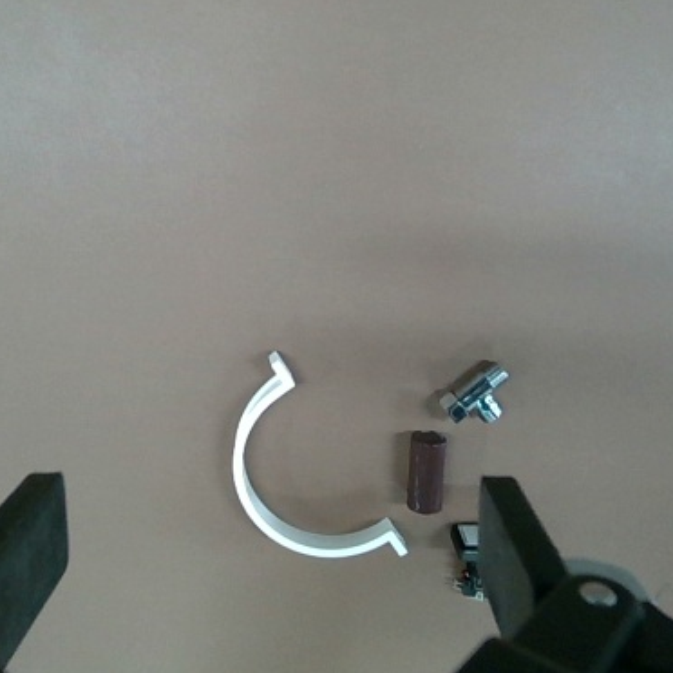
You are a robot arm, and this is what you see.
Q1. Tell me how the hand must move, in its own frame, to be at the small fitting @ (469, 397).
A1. 0.133 metres to the right; 0.092 metres down; 0.397 metres forward

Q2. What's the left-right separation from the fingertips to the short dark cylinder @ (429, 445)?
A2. 0.100 metres to the right

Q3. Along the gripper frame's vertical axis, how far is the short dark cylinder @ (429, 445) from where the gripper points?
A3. 0.130 metres down

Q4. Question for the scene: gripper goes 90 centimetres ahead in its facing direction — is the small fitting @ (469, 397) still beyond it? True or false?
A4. false

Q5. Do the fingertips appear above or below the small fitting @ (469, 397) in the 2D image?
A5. below

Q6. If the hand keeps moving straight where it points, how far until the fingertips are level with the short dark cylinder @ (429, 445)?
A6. 0.391 metres

